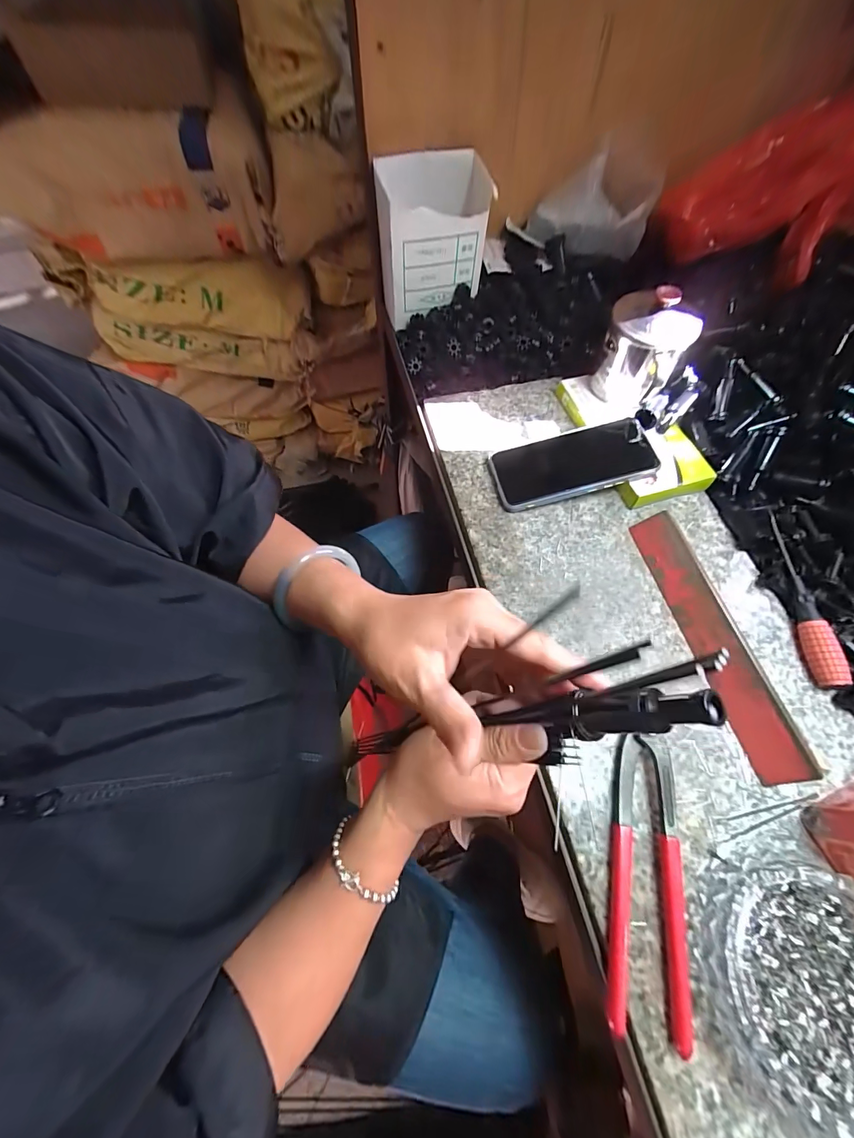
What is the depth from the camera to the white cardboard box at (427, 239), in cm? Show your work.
Opposite edges: (404, 153), (404, 328)
Real span across the view: about 21.3 cm
Span in pixels = 328 - 153 = 175 px
Focal length: about 390 px
Depth = focal length * real span / span in pixels = 390 * 21.3 / 175 = 47.5 cm
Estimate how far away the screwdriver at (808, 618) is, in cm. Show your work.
Opposite edges: (768, 512), (839, 690)
Real span across the view: about 17.0 cm
Span in pixels = sqrt((839 - 768)^2 + (690 - 512)^2) = 192 px
Depth = focal length * real span / span in pixels = 390 * 17.0 / 192 = 34.5 cm
